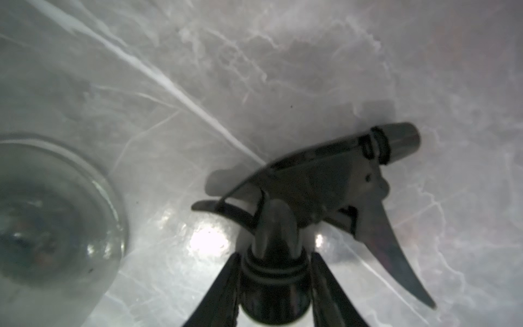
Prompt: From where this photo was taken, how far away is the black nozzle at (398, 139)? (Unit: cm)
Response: 7.6 cm.

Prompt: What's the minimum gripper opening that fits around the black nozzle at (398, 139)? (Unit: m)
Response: 0.014 m.

